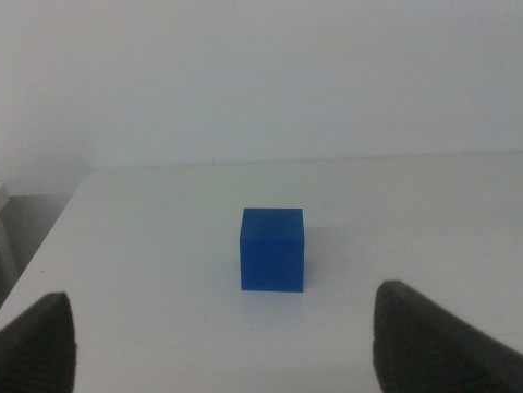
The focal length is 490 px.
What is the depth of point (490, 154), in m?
0.622
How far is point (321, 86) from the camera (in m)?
0.601
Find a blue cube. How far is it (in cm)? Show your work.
Pixel: (271, 238)
Edges: (271, 209), (271, 290)
Span in the image = 290 - 209 = 81 px
Actual span ≈ 6.9 cm
Depth = focal length · actual span / span in the image = 490 · 6.9 / 81 = 41.7 cm
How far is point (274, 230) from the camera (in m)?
0.396
